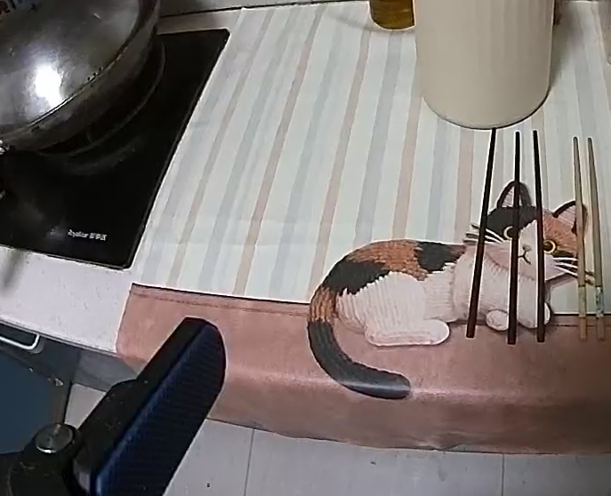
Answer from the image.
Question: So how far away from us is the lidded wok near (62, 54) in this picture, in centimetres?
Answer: 61.1 cm, roughly.

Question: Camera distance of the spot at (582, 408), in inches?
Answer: 16.8 in or so.

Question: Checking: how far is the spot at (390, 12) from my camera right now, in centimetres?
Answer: Approximately 66.5 cm.

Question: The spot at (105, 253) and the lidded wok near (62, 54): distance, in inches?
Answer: About 9.8 in, straight-line.

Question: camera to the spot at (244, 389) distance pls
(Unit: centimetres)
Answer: Maybe 54.2 cm.

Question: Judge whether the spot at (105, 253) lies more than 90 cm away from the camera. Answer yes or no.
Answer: no

